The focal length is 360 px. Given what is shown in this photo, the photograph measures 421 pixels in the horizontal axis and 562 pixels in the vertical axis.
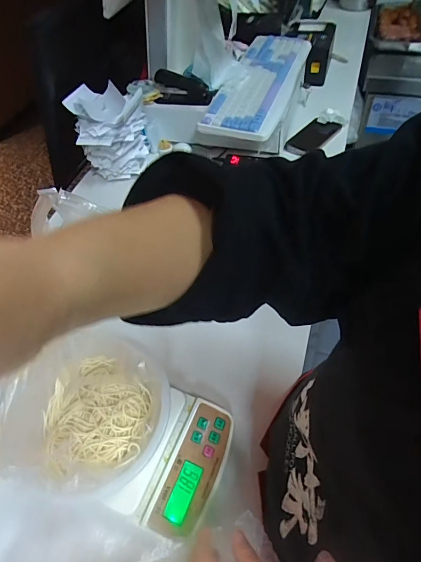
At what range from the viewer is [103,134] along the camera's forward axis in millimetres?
723

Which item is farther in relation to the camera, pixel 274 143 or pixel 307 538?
pixel 274 143

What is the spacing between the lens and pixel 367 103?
3.745 ft

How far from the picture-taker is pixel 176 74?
784 millimetres

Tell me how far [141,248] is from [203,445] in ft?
1.185

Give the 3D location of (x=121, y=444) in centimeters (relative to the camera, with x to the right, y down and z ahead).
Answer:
(-10.2, 18.7, 41.2)

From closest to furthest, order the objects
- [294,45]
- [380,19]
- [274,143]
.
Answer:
[274,143] → [294,45] → [380,19]

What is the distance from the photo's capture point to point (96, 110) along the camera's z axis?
0.739 m

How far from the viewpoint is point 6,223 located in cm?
198.0

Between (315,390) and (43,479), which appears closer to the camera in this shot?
(315,390)

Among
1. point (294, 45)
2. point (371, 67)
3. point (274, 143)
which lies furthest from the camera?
point (371, 67)

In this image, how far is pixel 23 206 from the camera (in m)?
2.061

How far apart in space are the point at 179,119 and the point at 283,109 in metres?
0.227

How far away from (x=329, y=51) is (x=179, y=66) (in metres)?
0.492

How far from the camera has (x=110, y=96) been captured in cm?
72.8

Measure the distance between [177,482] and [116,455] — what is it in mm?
83

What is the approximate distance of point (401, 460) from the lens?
0.204 m

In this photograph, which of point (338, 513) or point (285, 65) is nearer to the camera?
point (338, 513)

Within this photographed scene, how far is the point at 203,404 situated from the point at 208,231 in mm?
326

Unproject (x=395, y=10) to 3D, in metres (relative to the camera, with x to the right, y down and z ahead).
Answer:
(0.665, -0.970, 1.300)

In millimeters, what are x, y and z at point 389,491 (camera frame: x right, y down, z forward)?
(100, 118, 203)

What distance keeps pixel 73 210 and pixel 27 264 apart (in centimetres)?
43.7

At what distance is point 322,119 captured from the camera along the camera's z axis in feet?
2.858
